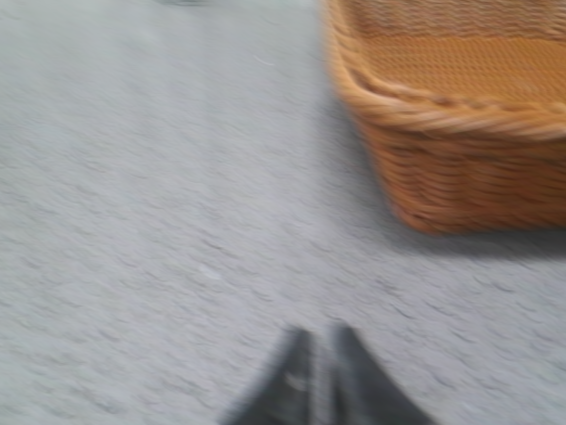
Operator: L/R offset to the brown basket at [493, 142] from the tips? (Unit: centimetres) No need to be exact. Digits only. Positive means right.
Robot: 6
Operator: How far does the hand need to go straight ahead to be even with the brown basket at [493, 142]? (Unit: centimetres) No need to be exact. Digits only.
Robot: 9
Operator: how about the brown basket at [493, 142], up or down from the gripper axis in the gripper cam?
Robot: up
